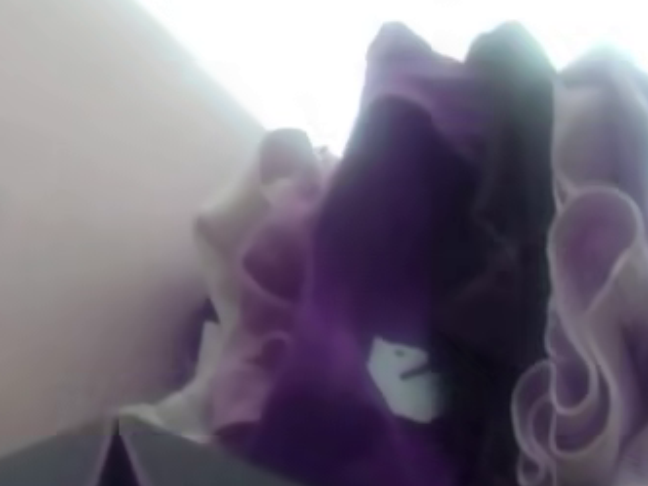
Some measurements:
How far is the spot at (x=65, y=334) from where the picture was taken, in centimetres?
=> 23.3cm
Which is farther away in this picture, the spot at (x=108, y=243) or the spot at (x=463, y=403)?
=> the spot at (x=108, y=243)
What's the range from the camera to the spot at (x=479, y=114), in centimetres?
=> 25.4cm
Please tell me the depth of the spot at (x=326, y=483) as seen from the camera. Answer in centimetres.
=> 17.0cm
